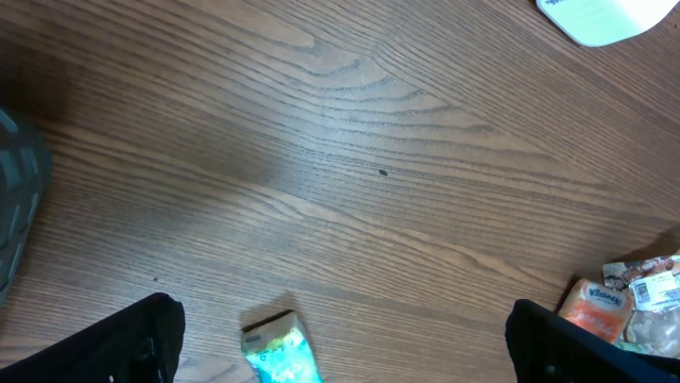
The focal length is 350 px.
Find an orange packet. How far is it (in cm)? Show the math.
Position in the image: (596, 309)
Opposite edges: (570, 293), (625, 323)
Size in the image = sqrt((625 - 570)**2 + (323 - 293)**2) = 63 px
Physical size ~ 7.4 cm
Distance from the camera = focal length * physical size / size in the image = 350 * 7.4 / 63 = 41.1 cm
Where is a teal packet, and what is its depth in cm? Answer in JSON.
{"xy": [274, 345], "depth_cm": 27.9}
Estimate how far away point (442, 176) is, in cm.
32.1
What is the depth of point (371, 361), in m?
0.348
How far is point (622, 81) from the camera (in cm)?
35.8
